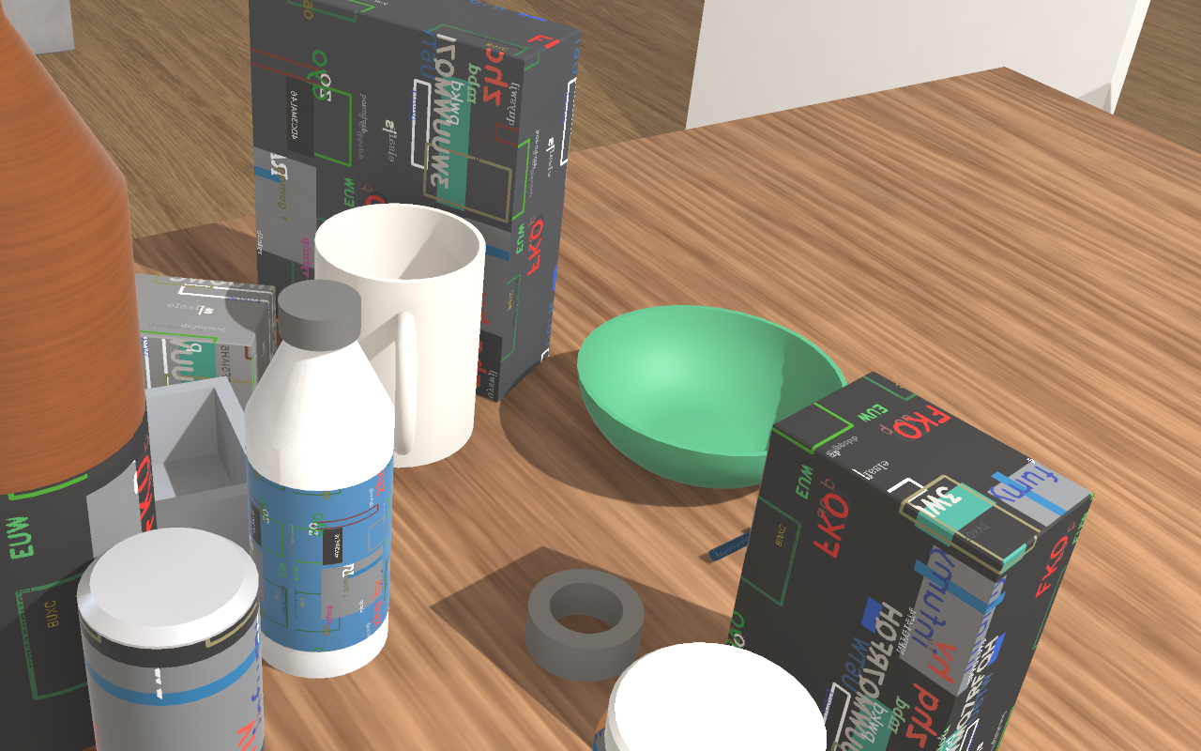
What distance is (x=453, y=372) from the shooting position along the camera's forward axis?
2.226 feet

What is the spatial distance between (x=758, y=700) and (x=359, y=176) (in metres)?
0.387

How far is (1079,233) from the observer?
3.344ft

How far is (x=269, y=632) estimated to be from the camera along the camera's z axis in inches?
22.12

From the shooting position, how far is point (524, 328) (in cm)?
75.0

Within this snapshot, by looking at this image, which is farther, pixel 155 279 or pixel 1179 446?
pixel 1179 446

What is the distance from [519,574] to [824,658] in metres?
0.169

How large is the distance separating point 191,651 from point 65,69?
9.431 ft

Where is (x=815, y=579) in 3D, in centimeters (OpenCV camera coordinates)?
(8.0, 7.5, 50.8)

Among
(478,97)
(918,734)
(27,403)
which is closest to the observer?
(27,403)

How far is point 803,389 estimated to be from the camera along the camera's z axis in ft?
2.459

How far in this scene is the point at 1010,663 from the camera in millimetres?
508

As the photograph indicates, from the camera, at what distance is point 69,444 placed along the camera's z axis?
1.353 ft

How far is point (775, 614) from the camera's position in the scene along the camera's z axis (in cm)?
53.0

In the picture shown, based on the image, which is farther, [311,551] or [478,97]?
[478,97]

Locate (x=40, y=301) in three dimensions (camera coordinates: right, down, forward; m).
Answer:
(-0.156, -0.021, 0.383)

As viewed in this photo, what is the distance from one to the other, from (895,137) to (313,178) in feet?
1.879

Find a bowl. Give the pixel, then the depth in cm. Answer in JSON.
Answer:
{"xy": [699, 389], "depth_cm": 77.0}
